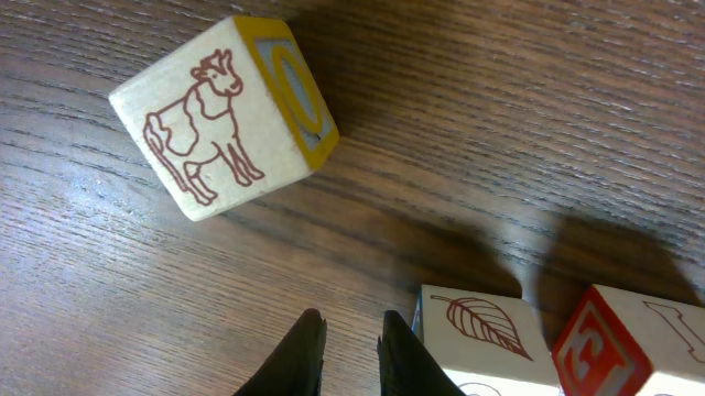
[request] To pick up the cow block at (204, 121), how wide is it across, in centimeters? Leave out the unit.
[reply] 4.0
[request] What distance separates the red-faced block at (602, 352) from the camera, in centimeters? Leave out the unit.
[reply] 8.9
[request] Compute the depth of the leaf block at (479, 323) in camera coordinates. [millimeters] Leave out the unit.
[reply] 93
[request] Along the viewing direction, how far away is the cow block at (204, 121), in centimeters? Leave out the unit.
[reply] 6.4
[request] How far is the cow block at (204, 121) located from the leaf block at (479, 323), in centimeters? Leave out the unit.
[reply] 8.2
